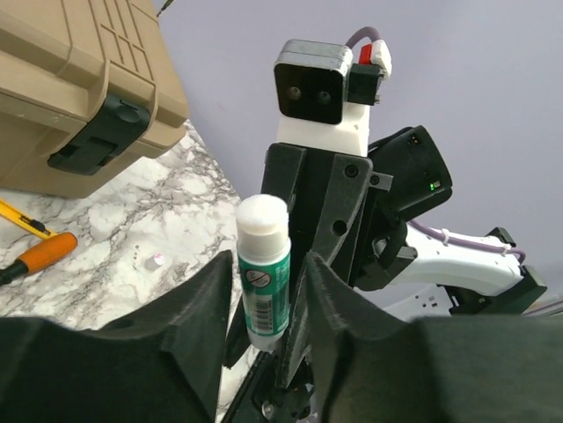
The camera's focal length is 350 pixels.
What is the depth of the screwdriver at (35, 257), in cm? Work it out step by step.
Physical size: about 2.5 cm
Endpoints: (30, 248), (42, 269)
Size in pixels = sqrt((42 - 30)^2 + (269 - 248)^2) = 24 px
Distance = focal length * physical size / size in pixels = 350 * 2.5 / 24 = 36.5 cm
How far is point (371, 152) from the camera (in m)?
0.282
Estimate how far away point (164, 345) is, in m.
0.063
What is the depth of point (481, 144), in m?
0.703
